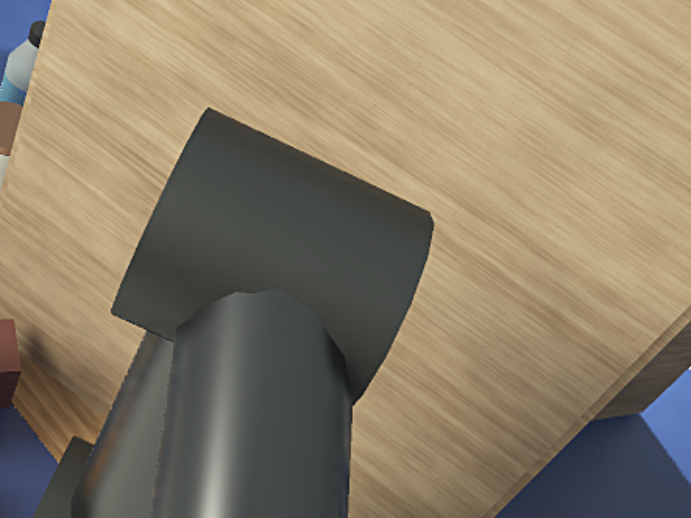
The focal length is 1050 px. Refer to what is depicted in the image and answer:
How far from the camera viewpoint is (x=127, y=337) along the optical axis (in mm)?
853

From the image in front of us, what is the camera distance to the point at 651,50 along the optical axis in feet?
1.808

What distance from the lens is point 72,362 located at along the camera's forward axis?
0.902m

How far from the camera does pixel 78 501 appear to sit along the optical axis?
1.931 feet

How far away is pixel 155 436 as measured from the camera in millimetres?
484

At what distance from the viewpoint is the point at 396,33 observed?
0.609 meters

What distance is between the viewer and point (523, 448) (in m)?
0.722

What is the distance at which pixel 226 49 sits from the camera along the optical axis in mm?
667

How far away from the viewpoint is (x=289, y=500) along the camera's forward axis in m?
0.352

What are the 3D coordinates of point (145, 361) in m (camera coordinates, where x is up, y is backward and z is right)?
(-0.046, -0.468, -0.090)
